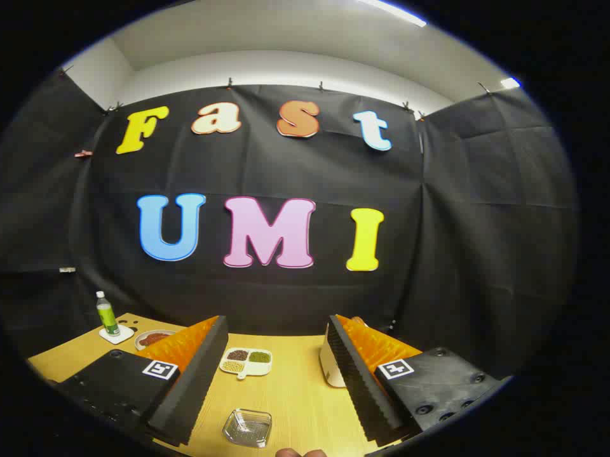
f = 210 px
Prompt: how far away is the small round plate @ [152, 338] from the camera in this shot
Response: 49.2 cm from the camera.

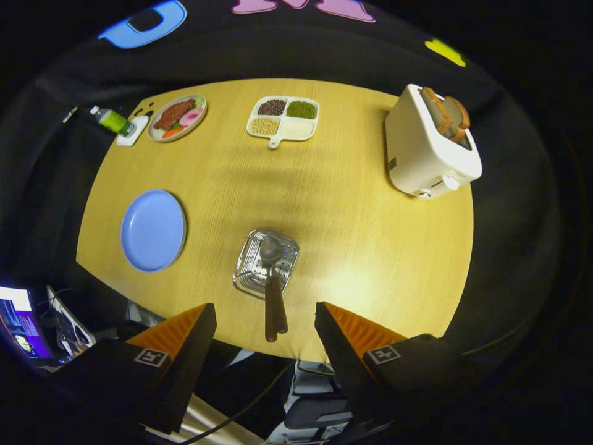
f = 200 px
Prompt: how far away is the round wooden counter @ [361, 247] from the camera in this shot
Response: 35.1 cm from the camera.

